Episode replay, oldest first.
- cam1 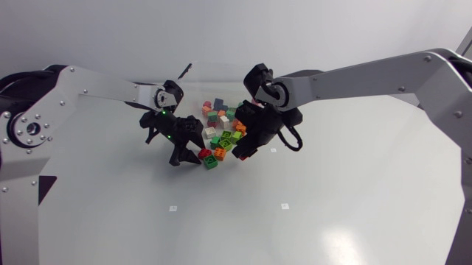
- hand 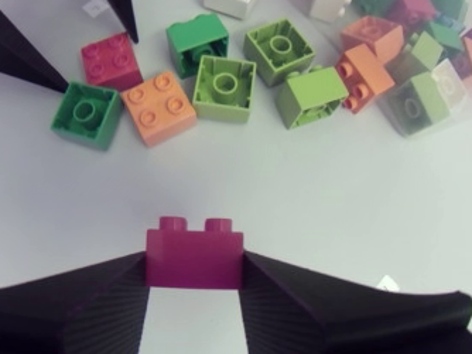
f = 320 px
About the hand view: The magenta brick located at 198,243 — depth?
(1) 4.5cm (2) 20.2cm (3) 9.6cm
3
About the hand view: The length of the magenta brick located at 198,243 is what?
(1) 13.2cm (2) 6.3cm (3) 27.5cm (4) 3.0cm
4
